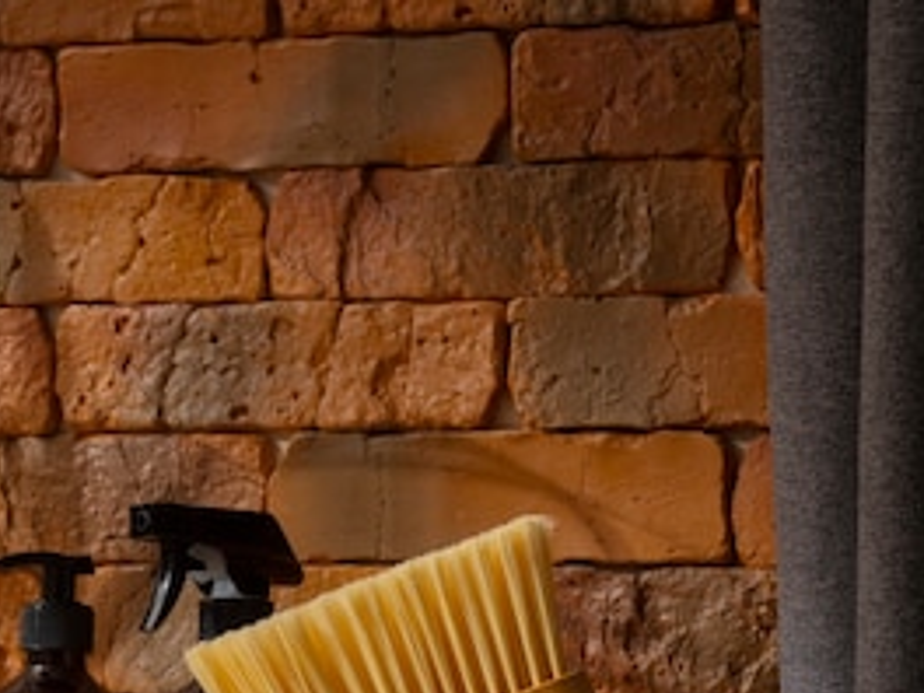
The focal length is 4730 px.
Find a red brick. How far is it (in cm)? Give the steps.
Position in the image: (505, 488)
Endpoints: (271, 491), (722, 495)
Size in the image = sqrt((722 - 271)^2 + (495 - 491)^2) = 451 px
Physical size ≈ 21.8 cm
Distance = focal length * physical size / size in the image = 4730 * 21.8 / 451 = 228.6 cm
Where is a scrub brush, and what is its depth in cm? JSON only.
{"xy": [397, 670], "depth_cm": 209.8}
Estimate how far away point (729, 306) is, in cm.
226.1
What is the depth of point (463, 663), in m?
2.101
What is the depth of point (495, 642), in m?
2.099
